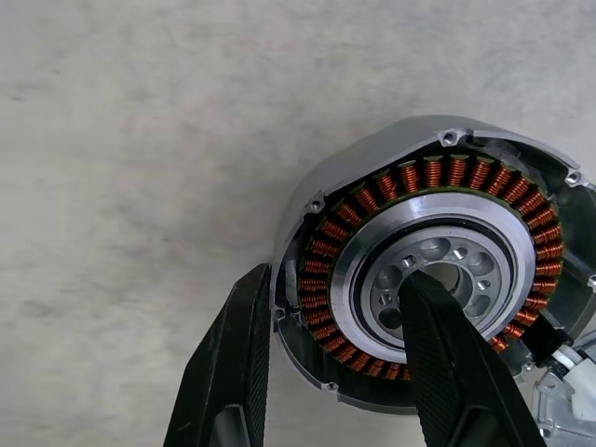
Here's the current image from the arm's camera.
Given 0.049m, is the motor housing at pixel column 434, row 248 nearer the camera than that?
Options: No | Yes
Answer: No
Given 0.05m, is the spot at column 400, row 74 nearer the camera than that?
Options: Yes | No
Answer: No
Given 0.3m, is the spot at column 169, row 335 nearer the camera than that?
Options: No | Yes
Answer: Yes
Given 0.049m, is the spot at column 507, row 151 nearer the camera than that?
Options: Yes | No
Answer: No
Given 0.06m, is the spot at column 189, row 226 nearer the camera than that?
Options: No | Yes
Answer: No
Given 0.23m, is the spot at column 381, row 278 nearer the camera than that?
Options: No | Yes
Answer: Yes
